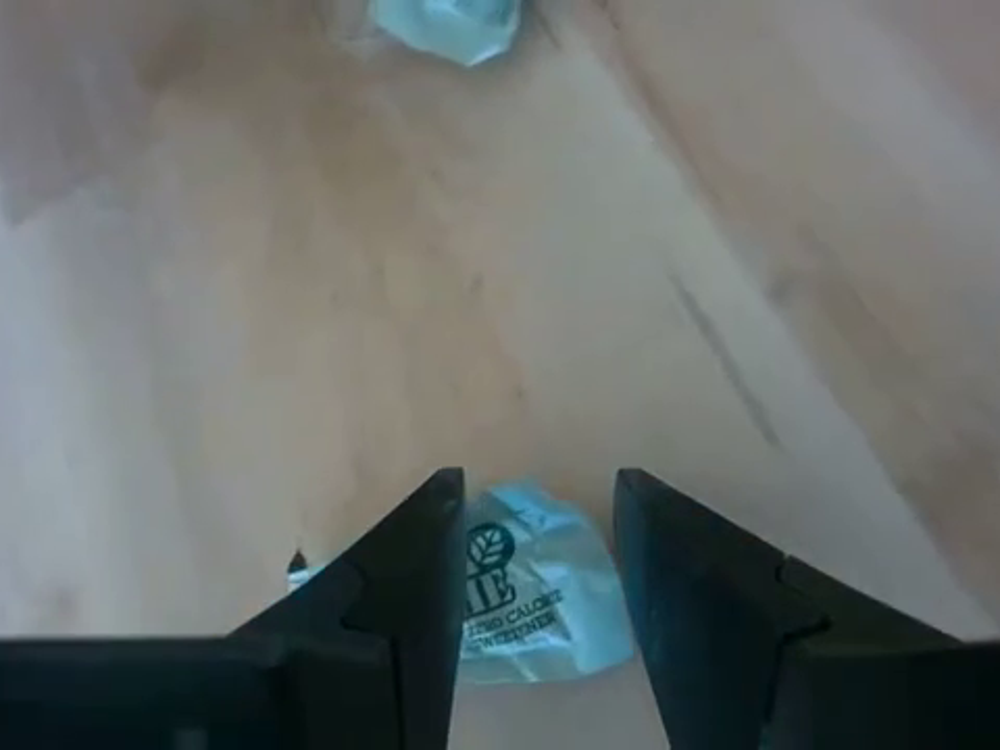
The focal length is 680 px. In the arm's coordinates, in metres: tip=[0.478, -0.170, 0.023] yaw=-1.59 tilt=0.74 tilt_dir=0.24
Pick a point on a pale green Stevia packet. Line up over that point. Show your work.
Pale green Stevia packet: at (521, 601)
Going straight down, the gripper lands at: (543, 498)
Gap right in the image: about -0.004 m
Gap up in the image: about -0.016 m
Image right, in the arm's axes = (cos(yaw), sin(yaw)) = (cos(-1.59), sin(-1.59)) = (-0.019, -1.000)
Image up, in the arm's axes = (-sin(yaw), cos(yaw)) = (1.000, -0.019)
Move = gap right * image right + gap up * image up = -0.004 * (-0.019, -1.000) + (-0.016) * (1.000, -0.019) = (-0.016, 0.004) m
Goal = tip + move = (0.478, -0.170) + (-0.016, 0.004) = (0.462, -0.166) m
Distance to move = sqrt((-0.016)^2 + 0.004^2) = 0.016 m
Lined up before moving (within 0.02 m)? 0.016 < 0.02, so yes
